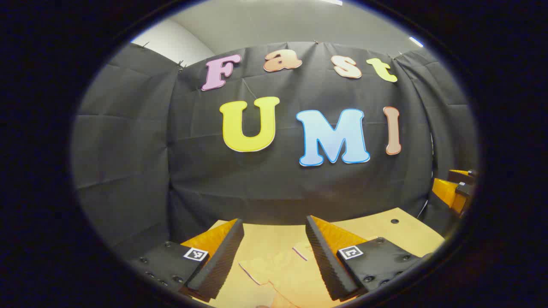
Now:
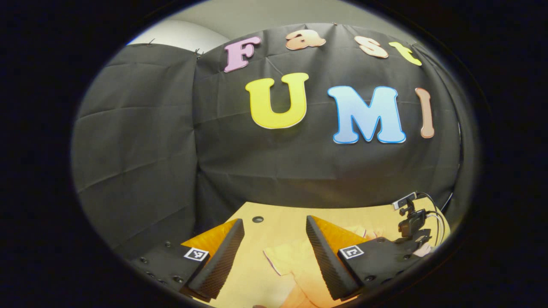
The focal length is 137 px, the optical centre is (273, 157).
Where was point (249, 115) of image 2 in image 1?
[221, 137]
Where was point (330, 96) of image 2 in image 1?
[298, 121]
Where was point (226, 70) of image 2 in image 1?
[203, 88]
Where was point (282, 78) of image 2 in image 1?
[255, 102]
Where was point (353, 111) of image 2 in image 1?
[319, 134]
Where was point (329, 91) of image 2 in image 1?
[298, 116]
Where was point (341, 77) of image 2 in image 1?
[312, 100]
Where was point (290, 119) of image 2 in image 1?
[260, 143]
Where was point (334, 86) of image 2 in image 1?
[303, 110]
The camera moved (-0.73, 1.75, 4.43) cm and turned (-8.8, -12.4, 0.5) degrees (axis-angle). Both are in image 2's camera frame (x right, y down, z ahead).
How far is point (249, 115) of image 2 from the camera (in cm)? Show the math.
Match in image 1: (221, 137)
Lens distortion: too large to triangulate
Estimated depth ≈ 79.0 cm
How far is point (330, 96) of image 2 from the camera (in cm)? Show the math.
Match in image 1: (298, 121)
Lens distortion: too large to triangulate
Estimated depth ≈ 61.6 cm
